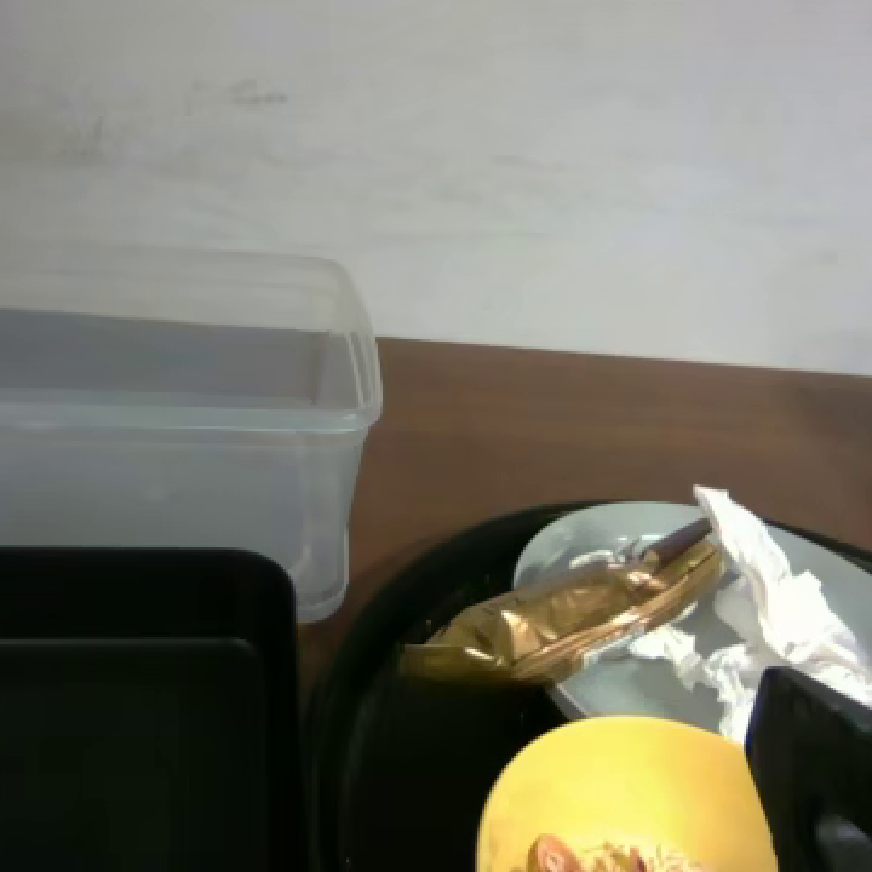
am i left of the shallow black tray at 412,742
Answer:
yes
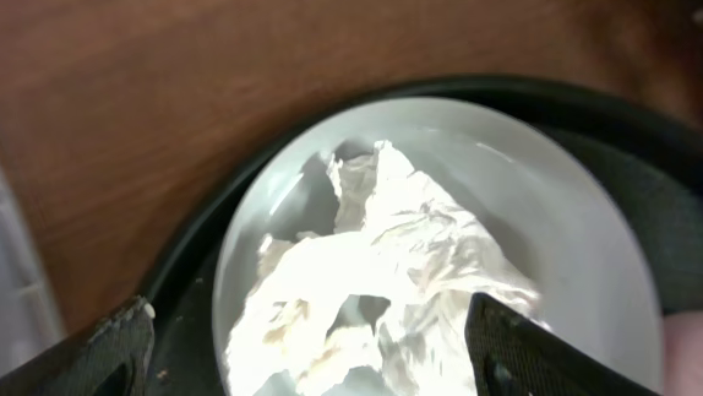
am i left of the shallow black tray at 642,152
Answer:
yes
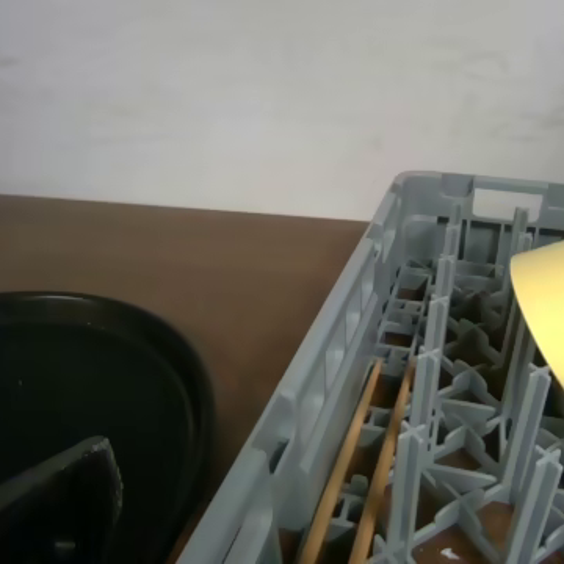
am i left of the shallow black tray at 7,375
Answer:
no
